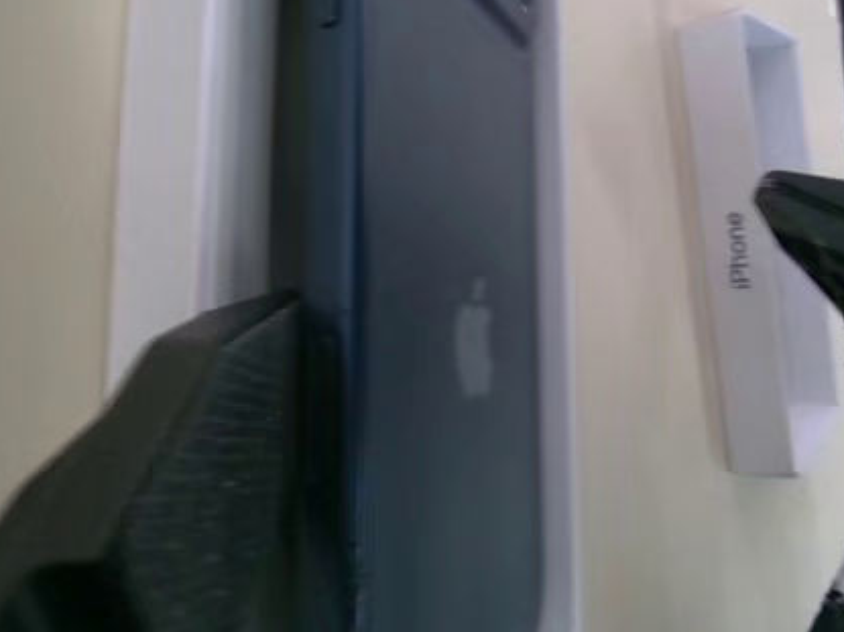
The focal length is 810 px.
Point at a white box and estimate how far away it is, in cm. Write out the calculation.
Location: (769, 316)
Opposite edges: (731, 12), (787, 474)
Size in pixels = √((787 − 731)² + (474 − 12)²) = 465 px
Real size ≈ 19.1 cm
Depth = focal length × real size / size in pixels = 810 × 19.1 / 465 = 33.3 cm
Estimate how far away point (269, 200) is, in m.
0.107
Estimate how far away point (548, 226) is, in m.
0.180
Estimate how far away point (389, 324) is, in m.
0.101
